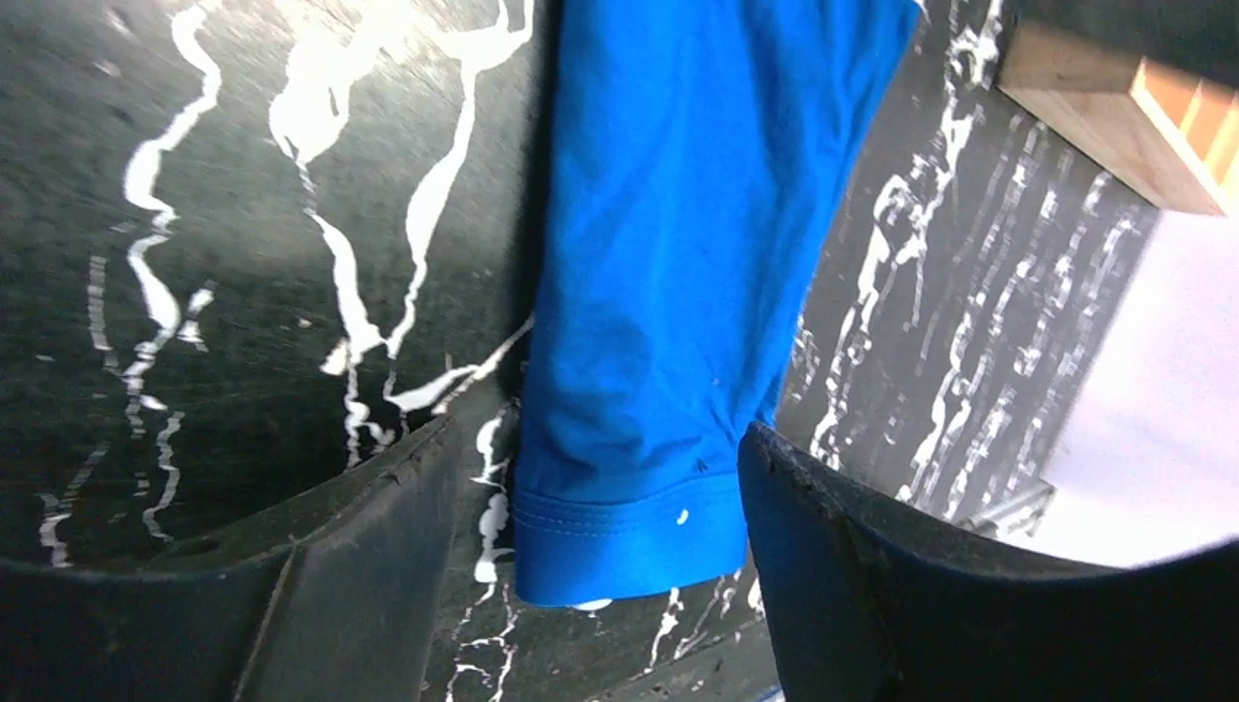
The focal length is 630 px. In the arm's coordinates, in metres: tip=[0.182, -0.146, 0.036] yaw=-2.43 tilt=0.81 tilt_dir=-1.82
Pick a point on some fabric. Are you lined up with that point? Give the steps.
Fabric: at (721, 91)
Spot straight below the gripper: (580, 420)
Gap right in the picture ≈ 0.048 m
Gap up in the picture ≈ 0.072 m
Picture right, in the arm's axes = (cos(yaw), sin(yaw)) = (cos(-2.43), sin(-2.43)) = (-0.757, -0.653)
Picture up, in the arm's axes = (-sin(yaw), cos(yaw)) = (0.653, -0.757)
Move = gap right × picture right + gap up × picture up = 0.048 × (-0.757, -0.653) + 0.072 × (0.653, -0.757) = (0.011, -0.086) m
Goal = tip + move = (0.182, -0.146) + (0.011, -0.086) = (0.193, -0.232) m
Distance to move = √(0.011² + (-0.086)²) = 0.087 m
Lined up (within 0.02 m)? 0.087 ≥ 0.02, so no
